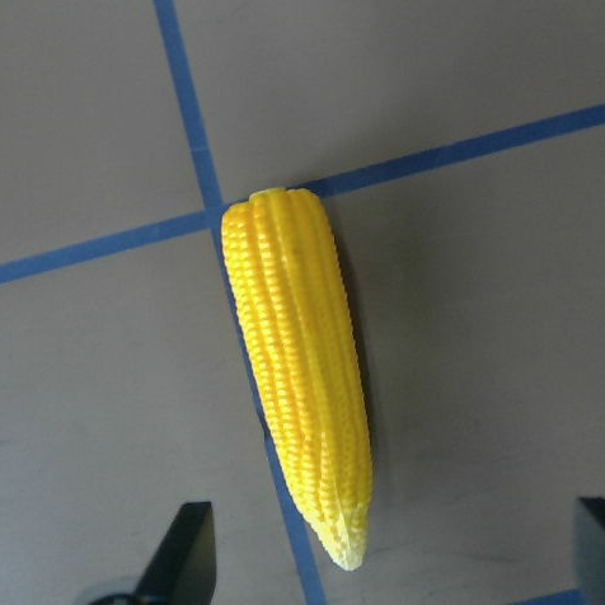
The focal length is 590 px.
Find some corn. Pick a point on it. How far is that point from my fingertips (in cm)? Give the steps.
Where the fingertips would meet: at (388, 513), depth: about 16.0 cm
Corn: at (278, 239), depth: about 26.2 cm
Ahead = object depth - fingertip depth = 26.2 - 16.0 = 10.2 cm
Right of the fingertips: about -4.1 cm
Down from the fingertips: about -8.5 cm
Distance = sqrt(ahead^2 + right^2 + down^2) = sqrt(10.2^2 + (-4.1)^2 + (-8.5)^2) = 13.9 cm
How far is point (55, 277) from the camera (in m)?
0.31
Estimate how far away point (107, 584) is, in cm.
32.1
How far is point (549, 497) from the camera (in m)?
0.31
